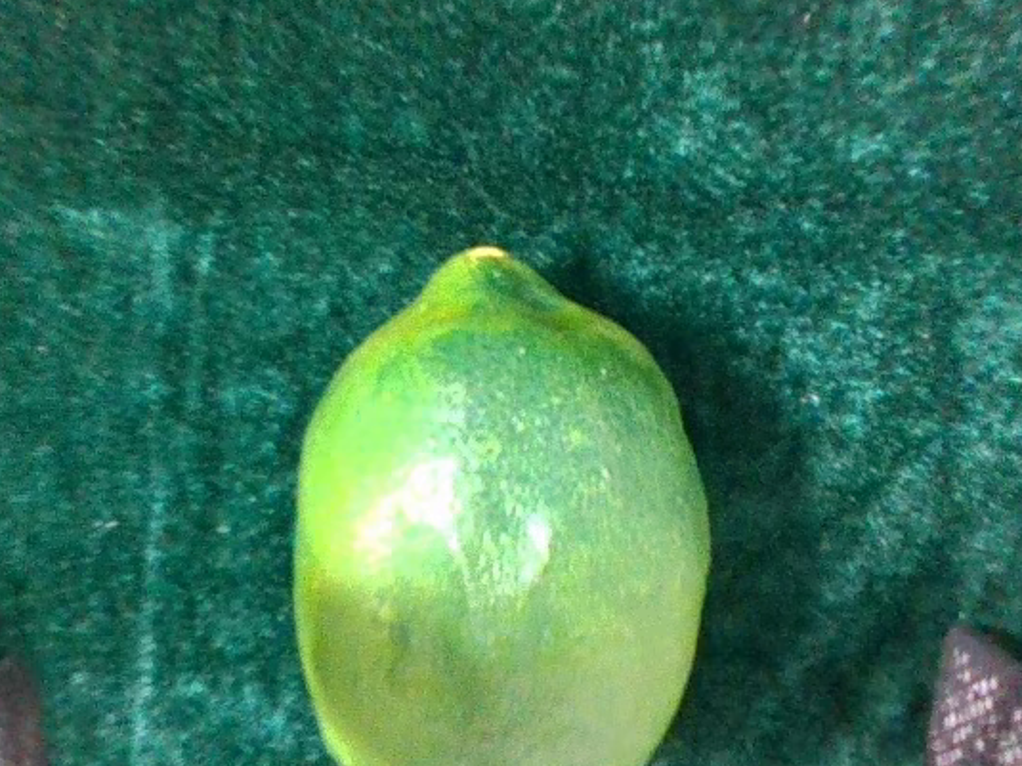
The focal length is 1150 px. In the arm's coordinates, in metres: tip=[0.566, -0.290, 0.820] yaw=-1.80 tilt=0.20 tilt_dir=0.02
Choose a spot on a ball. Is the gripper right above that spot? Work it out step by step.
Ball: pixel (501, 554)
Spot straight below the gripper: (495, 626)
Gap right in the image ≈ 0.001 m
Gap up in the image ≈ 0.009 m
Image right, in the arm's axes = (cos(yaw), sin(yaw)) = (cos(-1.80), sin(-1.80)) = (-0.227, -0.974)
Image up, in the arm's axes = (-sin(yaw), cos(yaw)) = (0.974, -0.227)
Move = gap right × image right + gap up × image up = 0.001 × (-0.227, -0.974) + 0.009 × (0.974, -0.227) = (0.009, -0.003) m
New position = tip + move = (0.566, -0.290) + (0.009, -0.003) = (0.575, -0.293) m
Length of the move = √(0.009² + (-0.003)²) = 0.009 m
Lined up (within 0.02 m)? 0.009 < 0.02, so yes
